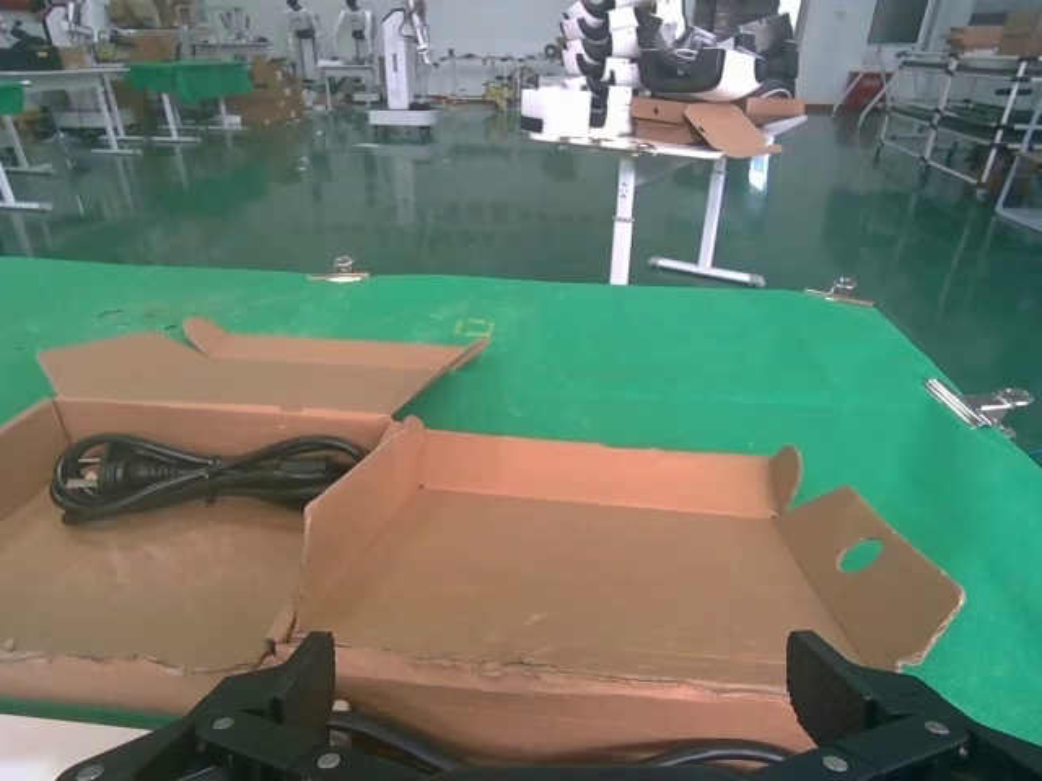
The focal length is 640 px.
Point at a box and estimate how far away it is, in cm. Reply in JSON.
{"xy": [529, 601], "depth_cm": 30.5}
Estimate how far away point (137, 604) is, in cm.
33.8
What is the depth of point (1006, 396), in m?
0.512
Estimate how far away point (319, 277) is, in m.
0.782
